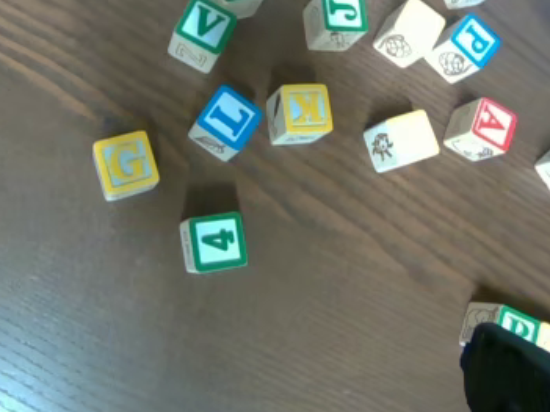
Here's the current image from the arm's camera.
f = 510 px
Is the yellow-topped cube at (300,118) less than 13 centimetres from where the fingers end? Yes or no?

No

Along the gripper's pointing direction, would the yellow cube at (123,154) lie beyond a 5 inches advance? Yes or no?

Yes

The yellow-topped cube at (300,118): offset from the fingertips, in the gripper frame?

Move 52 millimetres right, 32 millimetres down and 217 millimetres forward.

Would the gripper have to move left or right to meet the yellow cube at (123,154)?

Looks like left.

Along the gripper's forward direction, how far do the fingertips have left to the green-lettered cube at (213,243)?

164 millimetres more.

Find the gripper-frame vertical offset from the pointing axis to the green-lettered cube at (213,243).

It's 86 millimetres down.

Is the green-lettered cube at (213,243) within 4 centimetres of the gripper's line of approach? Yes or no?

No

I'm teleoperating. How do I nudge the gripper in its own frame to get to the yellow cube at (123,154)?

The hand-frame displacement from the fingertips to the yellow cube at (123,154) is 49 millimetres left, 41 millimetres down and 183 millimetres forward.

